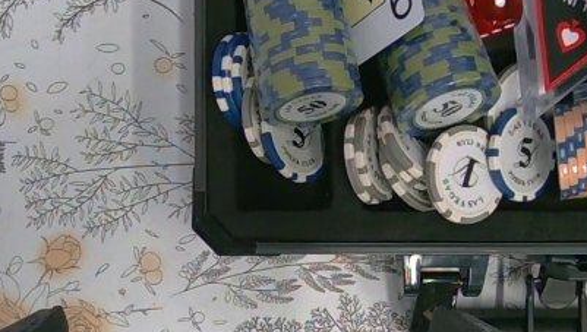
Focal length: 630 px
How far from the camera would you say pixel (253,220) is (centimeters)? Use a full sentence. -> The estimated depth of pixel (253,220) from the camera is 26.1 centimeters.
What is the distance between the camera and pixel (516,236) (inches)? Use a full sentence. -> Pixel (516,236) appears at a camera distance of 10.4 inches.
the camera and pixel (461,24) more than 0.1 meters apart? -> yes
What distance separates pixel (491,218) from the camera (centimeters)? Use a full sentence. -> The distance between the lens and pixel (491,218) is 26.5 centimeters.
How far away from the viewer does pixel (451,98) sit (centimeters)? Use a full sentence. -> The distance from the camera to pixel (451,98) is 24.1 centimeters.
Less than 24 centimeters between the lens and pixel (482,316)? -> no
